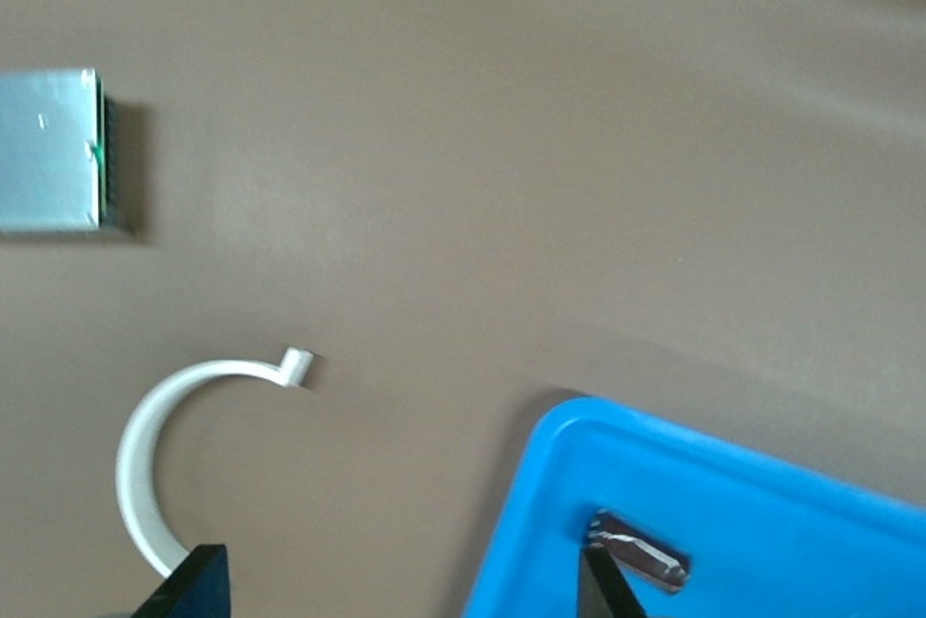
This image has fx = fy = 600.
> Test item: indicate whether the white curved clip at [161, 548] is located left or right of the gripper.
It's left for the white curved clip at [161, 548].
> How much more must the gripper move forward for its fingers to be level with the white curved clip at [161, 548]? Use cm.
About 23.8 cm.
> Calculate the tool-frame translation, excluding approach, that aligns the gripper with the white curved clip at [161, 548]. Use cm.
It's 18.4 cm left and 9.3 cm down.
